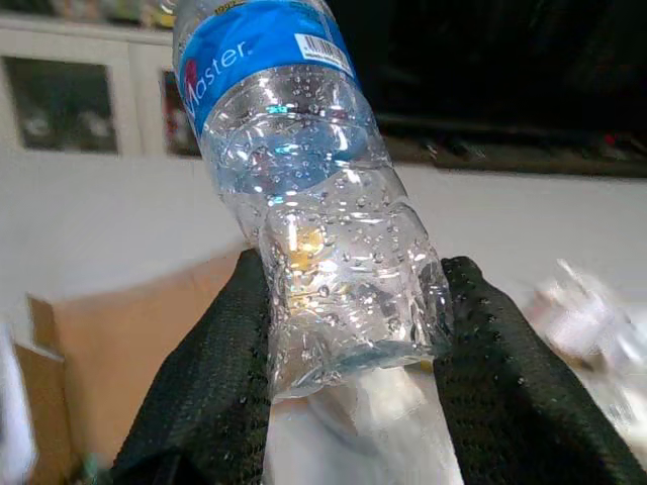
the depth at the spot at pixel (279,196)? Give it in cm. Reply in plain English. The spot at pixel (279,196) sits 9.7 centimeters from the camera.
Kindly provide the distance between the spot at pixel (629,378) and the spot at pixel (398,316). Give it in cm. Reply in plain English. A string stretched from the spot at pixel (629,378) to the spot at pixel (398,316) would measure 34.6 centimeters.
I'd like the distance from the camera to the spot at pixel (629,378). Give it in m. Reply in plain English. In camera coordinates, the spot at pixel (629,378) has a depth of 0.320 meters.
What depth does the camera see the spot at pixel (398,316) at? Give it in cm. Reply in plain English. The depth of the spot at pixel (398,316) is 7.9 centimeters.
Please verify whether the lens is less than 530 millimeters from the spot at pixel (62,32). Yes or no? no
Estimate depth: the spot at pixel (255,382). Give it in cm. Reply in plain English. In camera coordinates, the spot at pixel (255,382) has a depth of 6.6 centimeters.
